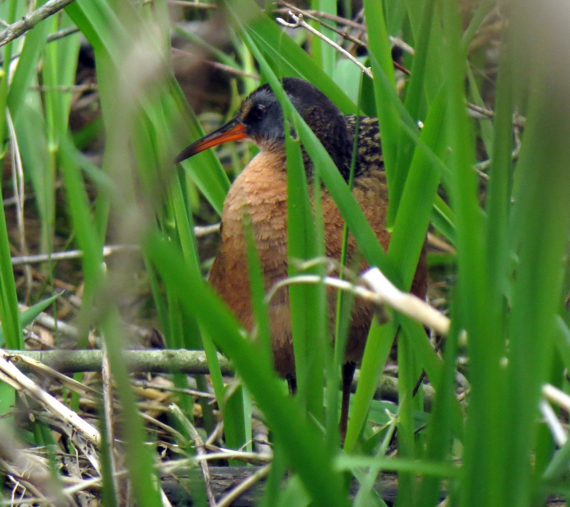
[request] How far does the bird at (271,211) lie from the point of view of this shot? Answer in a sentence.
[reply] As far as I can tell, the bird at (271,211) is 18.4 inches from the camera.
